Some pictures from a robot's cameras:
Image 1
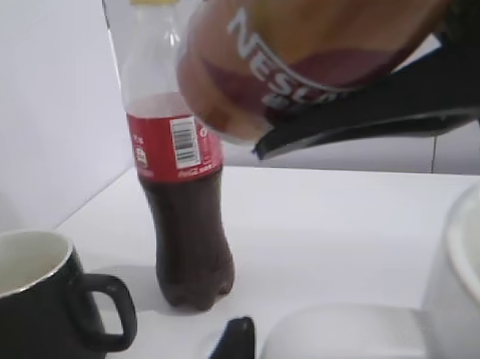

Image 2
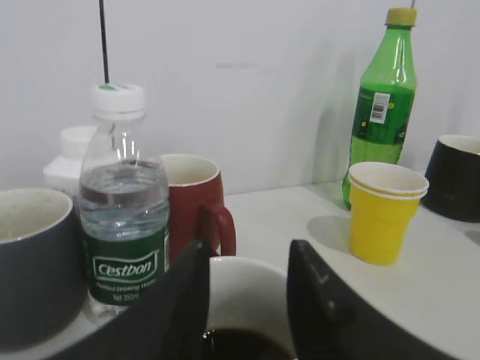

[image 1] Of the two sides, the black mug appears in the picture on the left.
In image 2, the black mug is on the right.
